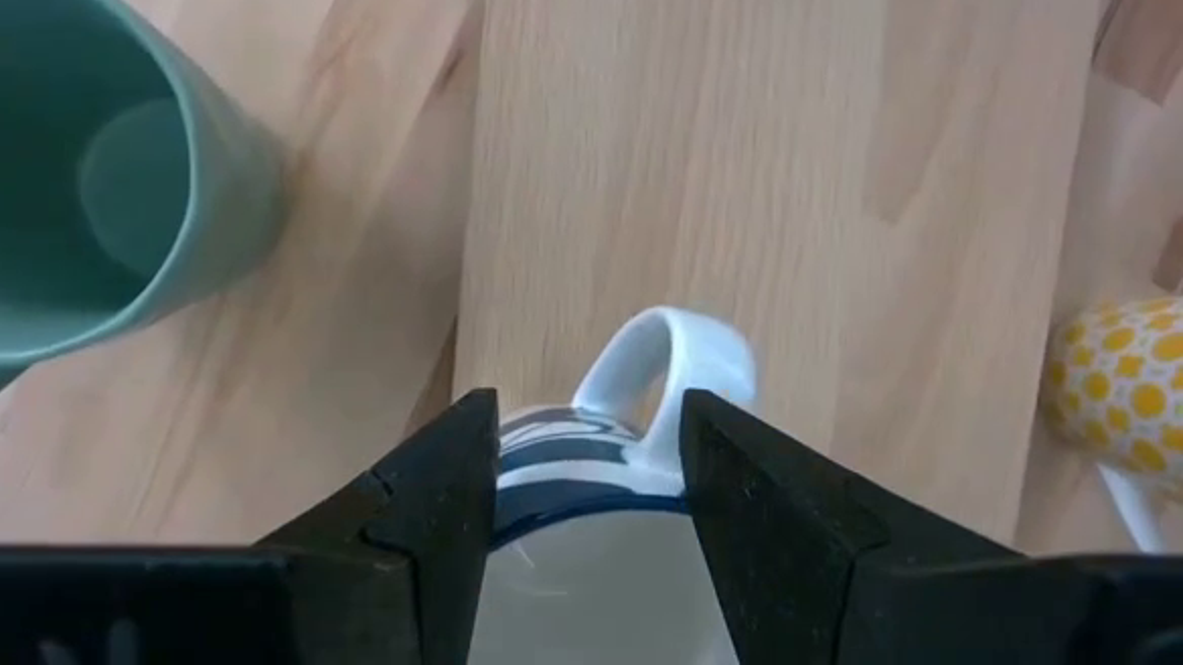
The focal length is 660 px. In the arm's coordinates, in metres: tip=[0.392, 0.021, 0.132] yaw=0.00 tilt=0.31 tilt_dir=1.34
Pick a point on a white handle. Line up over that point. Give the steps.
White handle: at (1127, 493)
Where the gripper would land: (550, 354)
Error right in the image ≈ 0.218 m
Error up in the image ≈ -0.057 m
Image right, in the arm's axes = (cos(yaw), sin(yaw)) = (cos(0.00), sin(0.00)) = (1.000, 0.000)
Image up, in the arm's axes = (-sin(yaw), cos(yaw)) = (0.000, 1.000)
Move = error right · image right + error up · image up = 0.218 · (1.000, 0.000) + (-0.057) · (0.000, 1.000) = (0.218, -0.057) m
Target = tip + move = (0.392, 0.021) + (0.218, -0.057) = (0.610, -0.036) m
Distance to move = √(0.218² + (-0.057)²) = 0.225 m
Lined up before the move (within 0.02 m)? 0.225 ≥ 0.02, so no
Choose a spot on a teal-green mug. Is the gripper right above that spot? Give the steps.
Teal-green mug: at (86, 171)
Where the gripper would land: (550, 354)
Error right in the image ≈ -0.157 m
Error up in the image ≈ 0.061 m
Image right, in the arm's axes = (cos(yaw), sin(yaw)) = (cos(0.00), sin(0.00)) = (1.000, 0.000)
Image up, in the arm's axes = (-sin(yaw), cos(yaw)) = (0.000, 1.000)
Move = error right · image right + error up · image up = -0.157 · (1.000, 0.000) + 0.061 · (0.000, 1.000) = (-0.157, 0.061) m
Target = tip + move = (0.392, 0.021) + (-0.157, 0.061) = (0.235, 0.082) m
Distance to move = √((-0.157)² + 0.061²) = 0.168 m
Lined up (within 0.02 m)? 0.168 ≥ 0.02, so no
